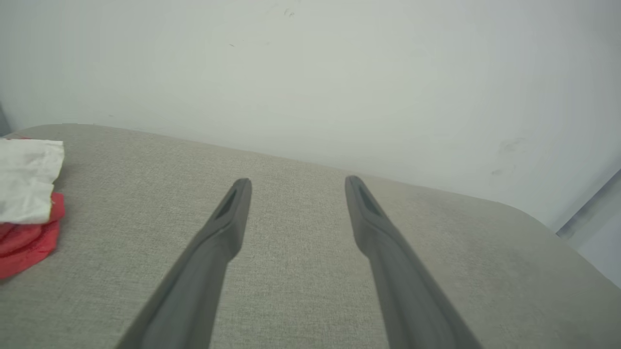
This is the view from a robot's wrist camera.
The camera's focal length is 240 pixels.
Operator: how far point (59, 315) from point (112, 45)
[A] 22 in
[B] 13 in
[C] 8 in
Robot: A
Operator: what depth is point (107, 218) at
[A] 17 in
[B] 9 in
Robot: B
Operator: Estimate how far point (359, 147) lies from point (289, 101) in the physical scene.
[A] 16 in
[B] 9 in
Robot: B
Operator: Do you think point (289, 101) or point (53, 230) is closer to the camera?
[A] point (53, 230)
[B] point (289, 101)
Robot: A
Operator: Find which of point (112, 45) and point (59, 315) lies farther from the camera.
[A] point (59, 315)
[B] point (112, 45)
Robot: B
